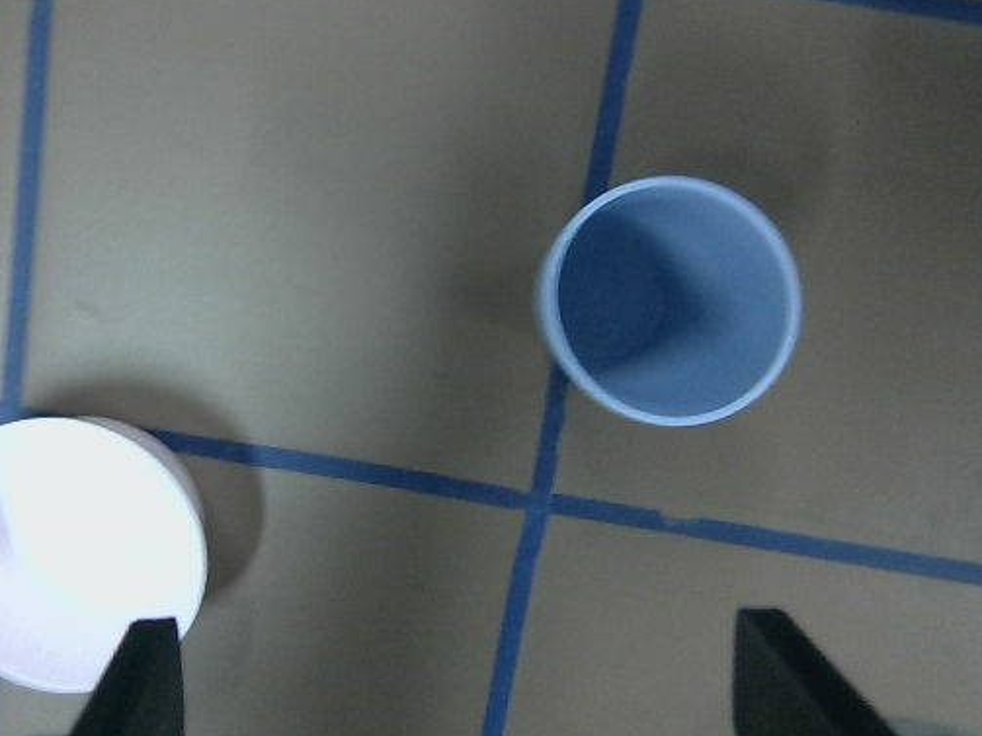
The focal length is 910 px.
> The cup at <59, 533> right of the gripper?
No.
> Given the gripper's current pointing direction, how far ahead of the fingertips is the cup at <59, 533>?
0.261 m.
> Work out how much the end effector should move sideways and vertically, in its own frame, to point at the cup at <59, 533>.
0.167 m left, 0.080 m down.
